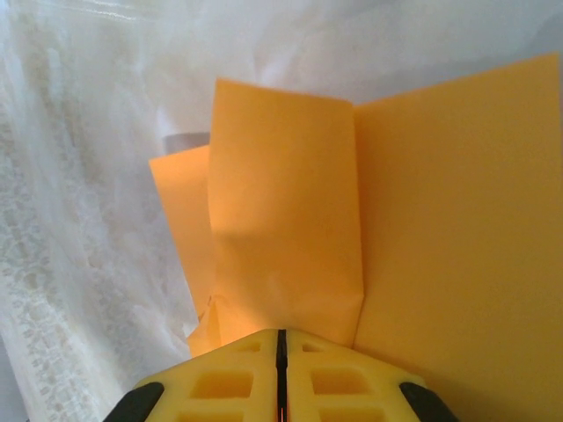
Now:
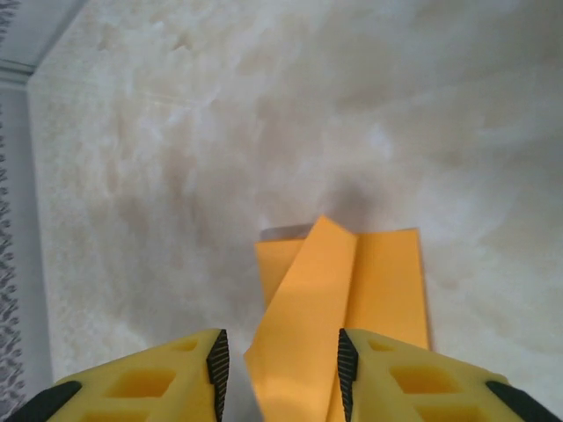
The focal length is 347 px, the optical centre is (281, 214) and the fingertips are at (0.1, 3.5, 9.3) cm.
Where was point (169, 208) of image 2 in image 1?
[44, 127]
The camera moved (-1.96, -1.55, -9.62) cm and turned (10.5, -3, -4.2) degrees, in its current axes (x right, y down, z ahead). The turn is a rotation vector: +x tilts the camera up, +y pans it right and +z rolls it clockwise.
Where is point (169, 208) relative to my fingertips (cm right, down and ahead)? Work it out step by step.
In image 1: (44, 127)
Lens distortion: small
With the camera's turn undone = (44, 127) rotated by (-10.5, 3, 4.2) degrees = (81, 179)
Disparity in x = 81 - 169 = -88 px
Pixels from centre = 81 - 281 = -200 px
Depth = (focal length × move right - pixels from centre × move ahead) / disparity = (347 × (-1.96) - (-200) × (-9.62)) / (-88) = (-680.12 - 1924) / (-88) = -2604.12 / (-88) = 29.6 cm
Right of the camera = (x - centre x) × depth / focal length = (169 - 281) × 29.6 / 347 = -9.6 cm
Down from the camera = (y - centre y) × depth / focal length = (208 - 214) × 29.6 / 347 = -0.5 cm
From the fingertips = (right, down, depth) - fingertips = (-9.6, -0.5, 29.6) - (0.1, 3.5, 9.3) = (-9.7, -4.0, 20.3) cm
Is that point where the fingertips would close? no
